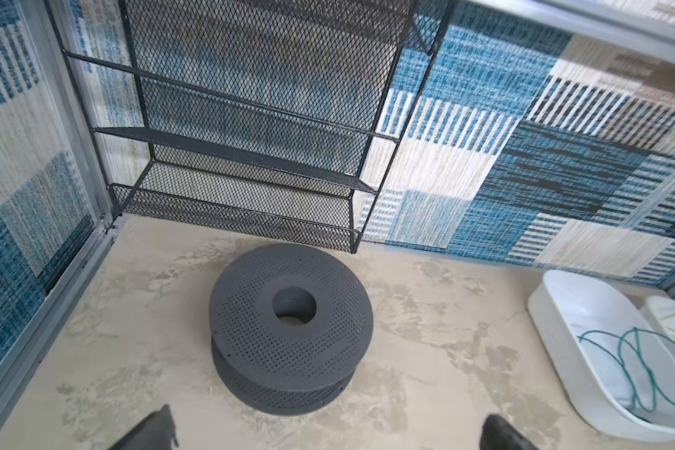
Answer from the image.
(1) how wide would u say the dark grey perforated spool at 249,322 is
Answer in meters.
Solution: 0.19 m
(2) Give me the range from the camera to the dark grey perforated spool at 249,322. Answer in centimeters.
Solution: 36 cm
